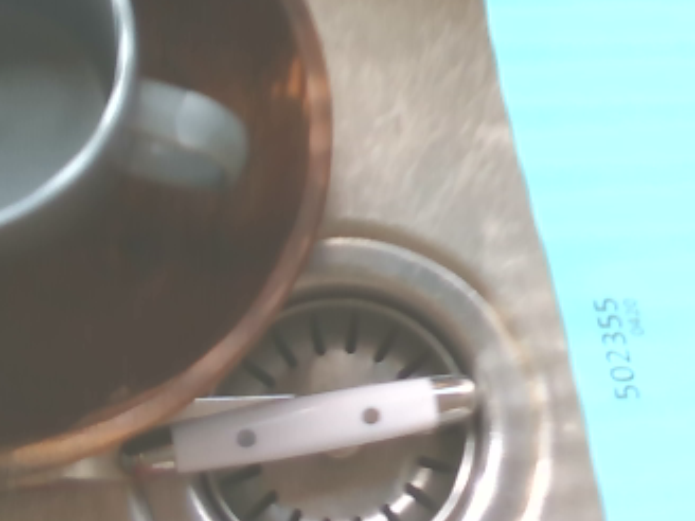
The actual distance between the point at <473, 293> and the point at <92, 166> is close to 14 centimeters.
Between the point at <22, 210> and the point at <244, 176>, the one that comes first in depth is the point at <22, 210>.
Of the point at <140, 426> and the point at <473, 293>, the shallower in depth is the point at <140, 426>.
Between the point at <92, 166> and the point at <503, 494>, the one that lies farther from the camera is the point at <503, 494>.
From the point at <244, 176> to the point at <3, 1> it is 8 centimeters.
